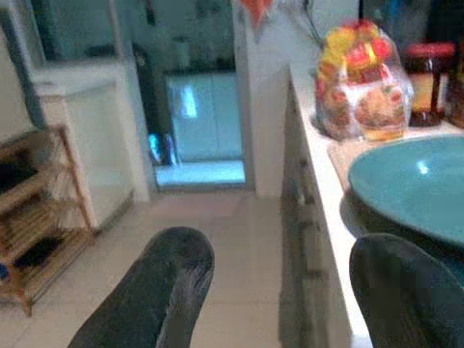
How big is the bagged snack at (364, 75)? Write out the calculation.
True size ≈ 14.8 cm
Endpoints: (364, 20), (364, 135)
Size in the image = 135 - 20 = 115 px
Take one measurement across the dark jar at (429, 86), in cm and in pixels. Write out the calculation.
True size ≈ 10.9 cm
Endpoints: (429, 43), (429, 126)
Size in the image = 126 - 43 = 83 px
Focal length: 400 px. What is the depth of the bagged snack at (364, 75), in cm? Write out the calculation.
Depth = focal length × true size / size in the image = 400 × 14.8 / 115 = 51.5 cm
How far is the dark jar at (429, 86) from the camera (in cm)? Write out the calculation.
Depth = focal length × true size / size in the image = 400 × 10.9 / 83 = 52.5 cm
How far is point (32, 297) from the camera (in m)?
1.401
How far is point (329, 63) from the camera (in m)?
0.526
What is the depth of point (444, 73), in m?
0.526
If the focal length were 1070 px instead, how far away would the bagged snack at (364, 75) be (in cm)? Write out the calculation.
Depth = focal length × true size / size in the image = 1070 × 14.8 / 115 = 137.7 cm
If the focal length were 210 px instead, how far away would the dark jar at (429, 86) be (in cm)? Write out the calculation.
Depth = focal length × true size / size in the image = 210 × 10.9 / 83 = 27.6 cm
